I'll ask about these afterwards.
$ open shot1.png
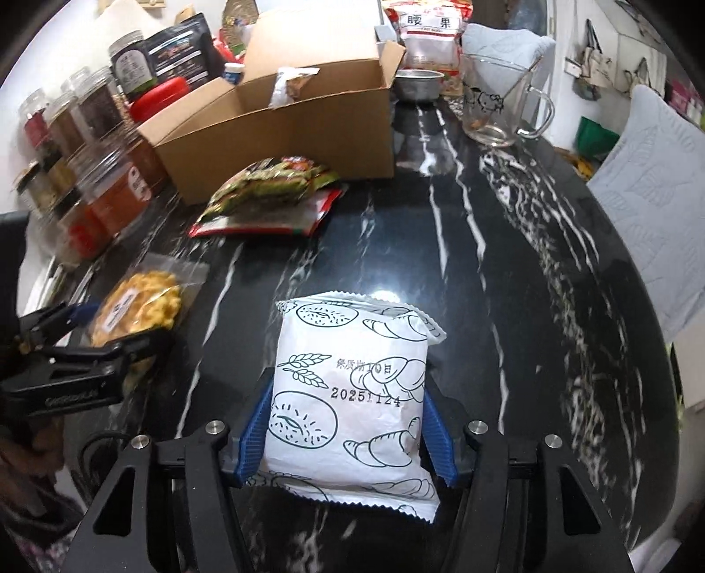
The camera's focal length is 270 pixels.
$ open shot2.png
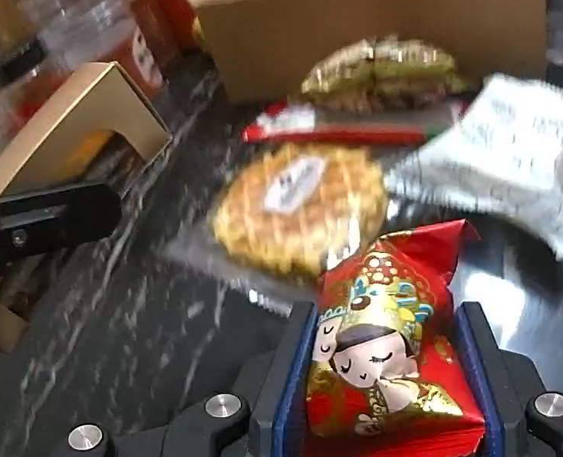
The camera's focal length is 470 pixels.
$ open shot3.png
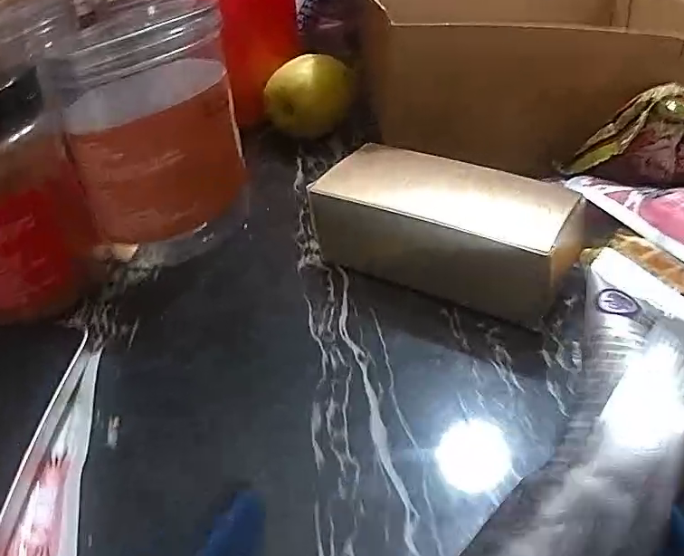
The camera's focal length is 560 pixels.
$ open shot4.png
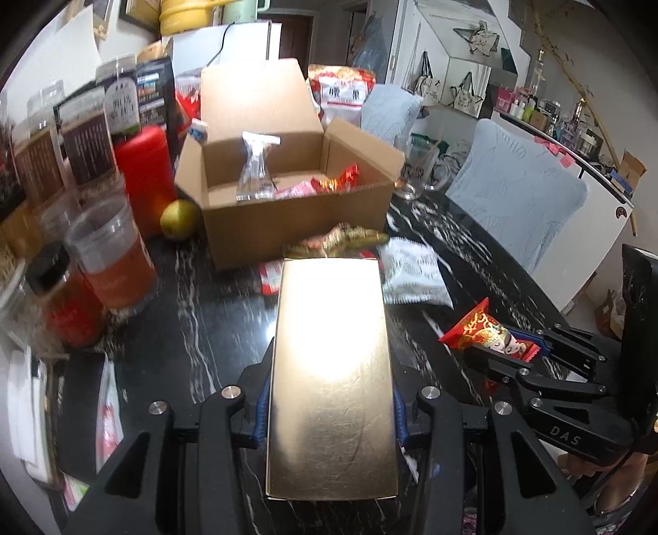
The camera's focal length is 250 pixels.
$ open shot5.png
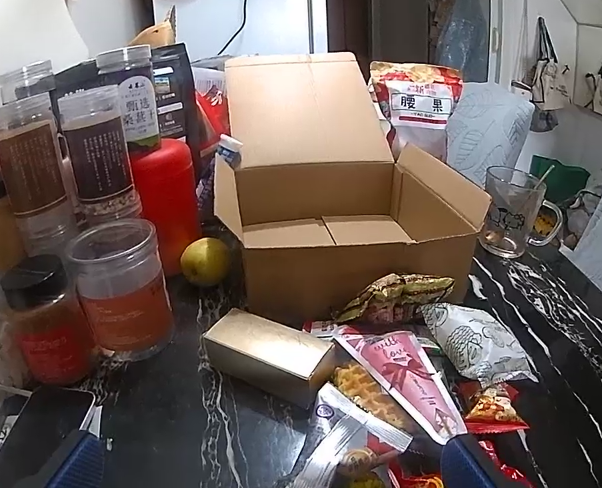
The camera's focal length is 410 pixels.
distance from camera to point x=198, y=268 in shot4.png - 28.1 centimetres
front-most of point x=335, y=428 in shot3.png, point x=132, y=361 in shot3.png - Point x=335, y=428 in shot3.png
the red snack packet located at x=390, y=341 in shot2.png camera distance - 9.4 centimetres
